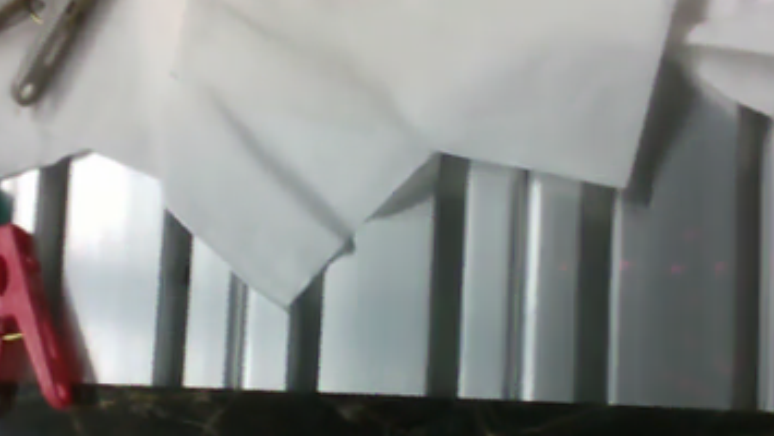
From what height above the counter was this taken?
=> 27.7 centimeters.
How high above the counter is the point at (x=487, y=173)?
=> 0.0 centimeters.
